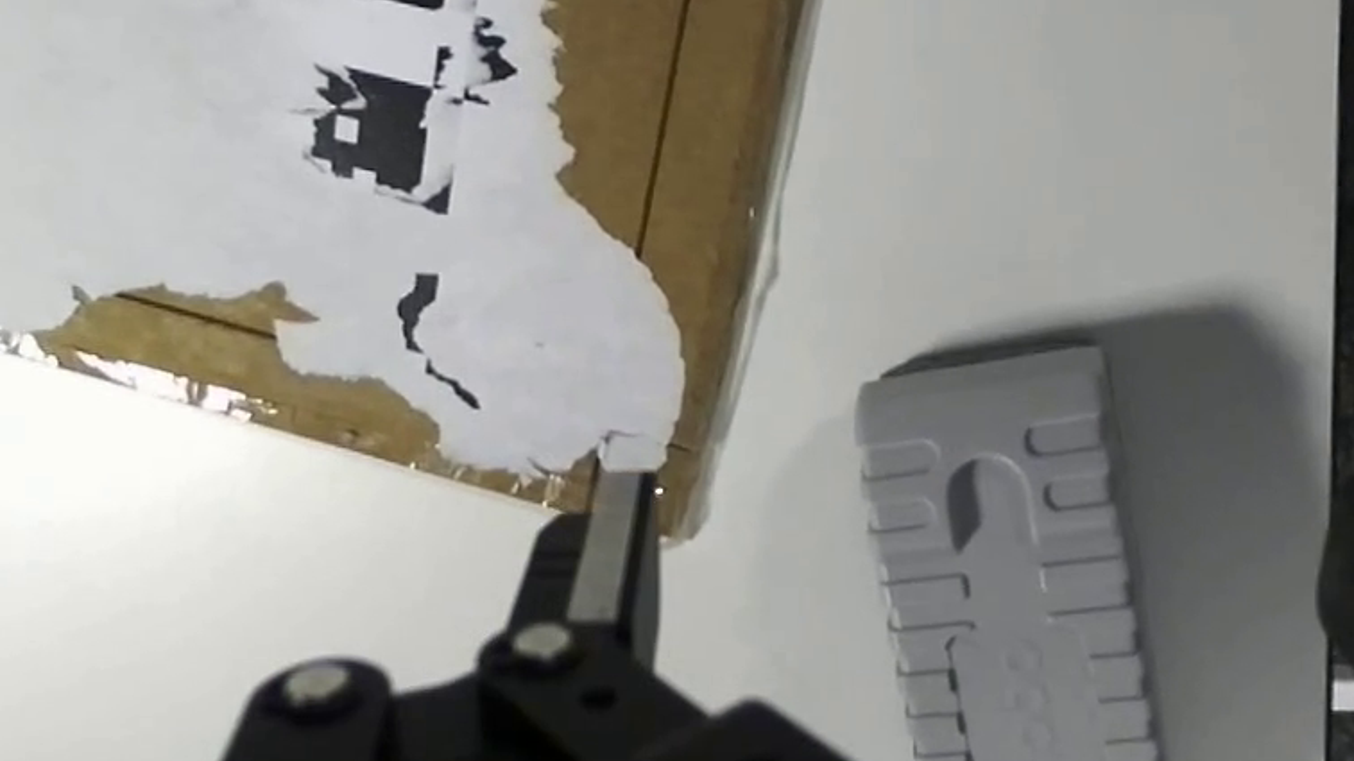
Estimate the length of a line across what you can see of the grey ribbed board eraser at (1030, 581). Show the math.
True size ≈ 5.0 cm
Edge pixels: (888, 602), (1129, 568)
Apparent size = √((1129 − 888)² + (602 − 568)²) = 243 px
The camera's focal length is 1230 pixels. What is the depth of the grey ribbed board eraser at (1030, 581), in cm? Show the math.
Depth = focal length × true size ÷ apparent size = 1230 × 5.0 ÷ 243 = 25.3 cm
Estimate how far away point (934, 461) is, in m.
0.26
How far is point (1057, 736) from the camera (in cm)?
26.1
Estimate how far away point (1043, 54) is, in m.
0.28
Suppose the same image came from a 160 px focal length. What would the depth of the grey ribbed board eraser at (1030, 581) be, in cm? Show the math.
Depth = focal length × true size ÷ apparent size = 160 × 5.0 ÷ 243 = 3.3 cm
